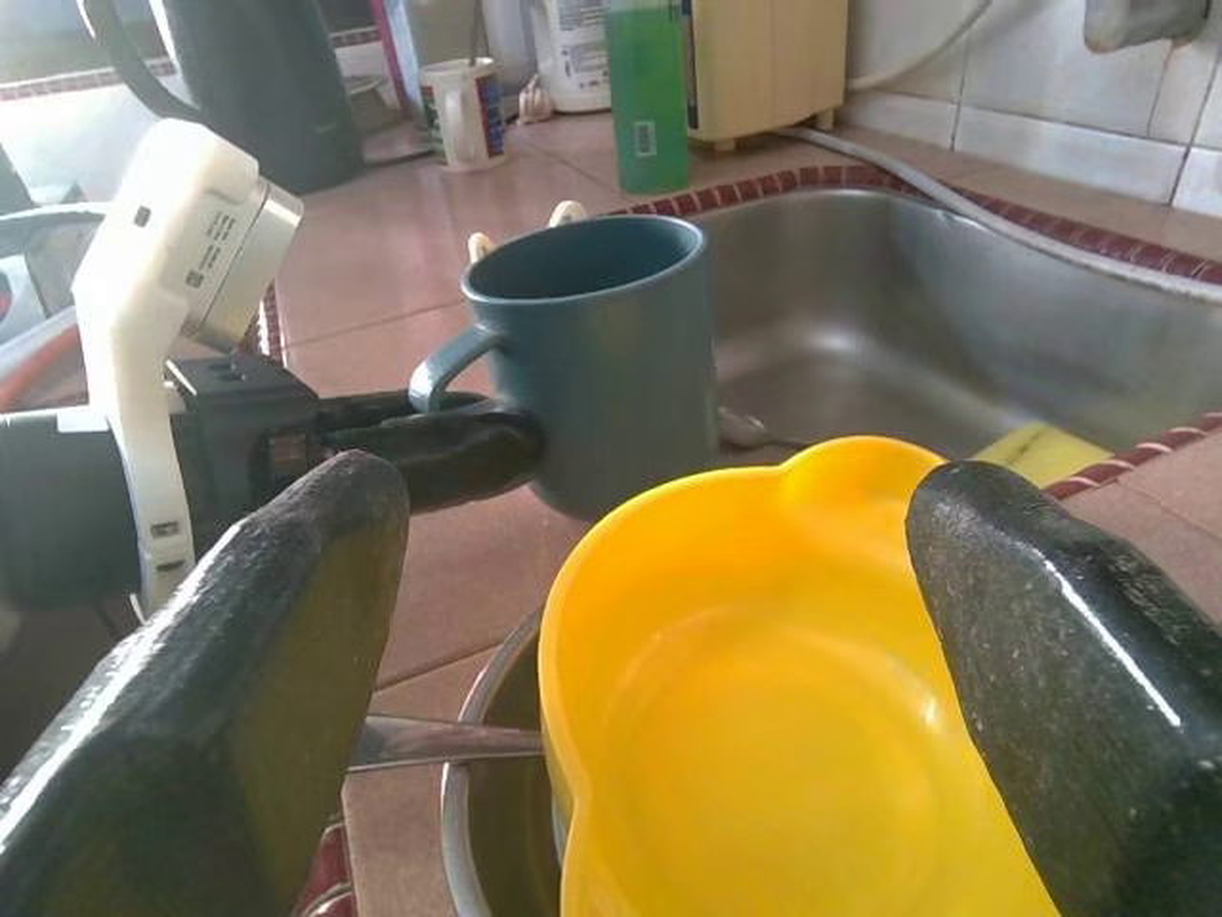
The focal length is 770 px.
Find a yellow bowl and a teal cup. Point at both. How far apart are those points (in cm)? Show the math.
Yellow bowl: at (760, 755), depth ≈ 16.7 cm
Teal cup: at (592, 310), depth ≈ 22.6 cm
Gap across the image ≈ 11.4 cm
Depth gap = 22.6 - 16.7 = 5.9 cm
Straight-line distance = √(gap across the image² + depth gap²) = √(11.4² + 5.9²) = 12.8 cm
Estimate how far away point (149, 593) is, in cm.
17.4
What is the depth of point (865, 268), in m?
0.640
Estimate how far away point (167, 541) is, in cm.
17.3
